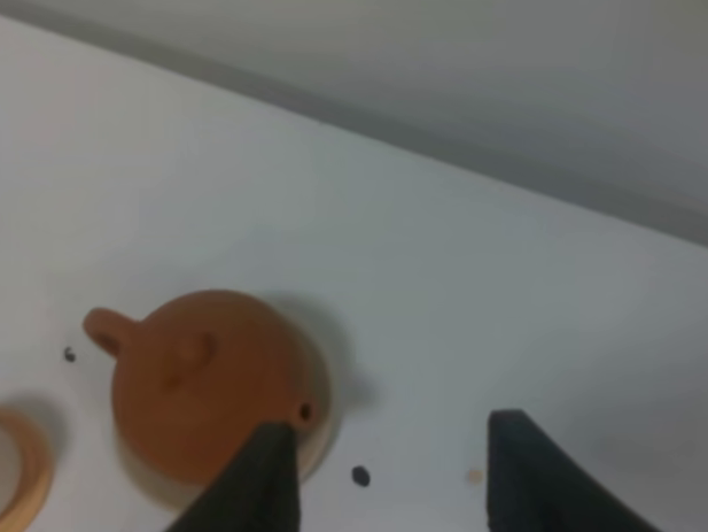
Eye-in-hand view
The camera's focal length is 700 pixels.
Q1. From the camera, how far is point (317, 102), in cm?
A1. approximately 49.7cm

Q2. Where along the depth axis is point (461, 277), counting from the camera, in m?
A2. approximately 0.388m

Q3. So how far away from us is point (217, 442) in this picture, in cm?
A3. approximately 28.9cm

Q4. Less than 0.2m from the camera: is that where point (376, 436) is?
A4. no

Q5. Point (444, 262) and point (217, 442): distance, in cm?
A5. approximately 16.7cm

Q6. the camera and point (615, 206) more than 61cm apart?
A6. no

